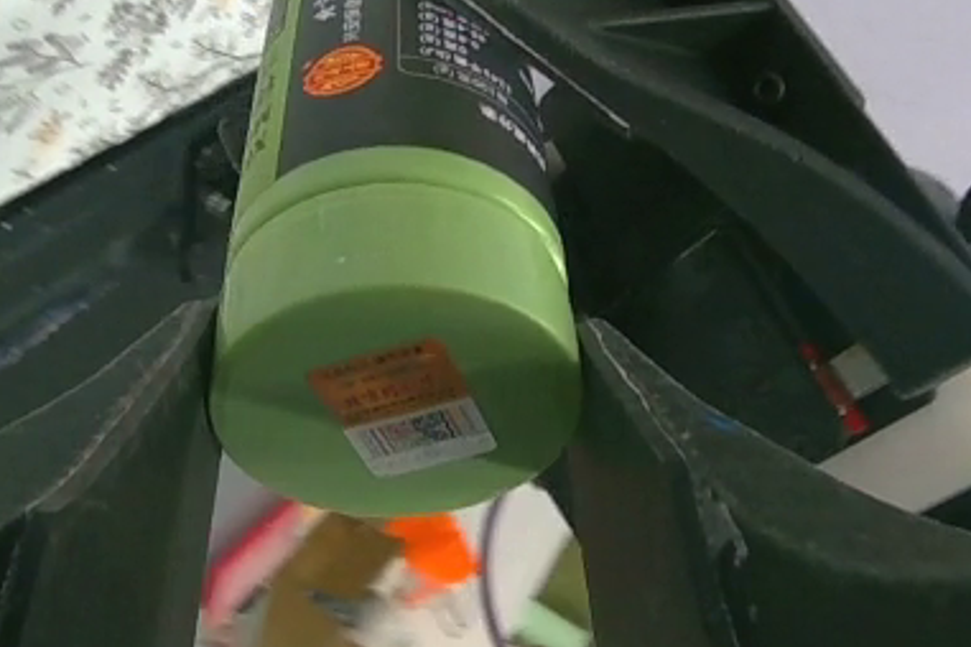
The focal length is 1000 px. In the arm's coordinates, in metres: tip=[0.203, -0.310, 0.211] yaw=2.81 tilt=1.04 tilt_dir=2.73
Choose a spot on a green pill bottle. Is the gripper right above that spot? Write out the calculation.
Green pill bottle: pixel (393, 378)
Where the gripper would land: left of the picture
Error right in the picture: about -0.014 m, ignoring height (the point only appears right of the landing spot because of the viewpoint)
Error up in the picture: about 0.017 m
Picture right, in the arm's axes = (cos(yaw), sin(yaw)) = (cos(2.81), sin(2.81)) = (-0.946, 0.326)
Picture up, in the arm's axes = (-sin(yaw), cos(yaw)) = (-0.326, -0.946)
Move = error right * picture right + error up * picture up = -0.014 * (-0.946, 0.326) + 0.017 * (-0.326, -0.946) = (0.008, -0.021) m
Target = tip + move = (0.203, -0.310) + (0.008, -0.021) = (0.211, -0.331) m
Distance to move = sqrt(0.008^2 + (-0.021)^2) = 0.022 m
Lined up (within 0.02 m)? 0.022 >= 0.02, so no
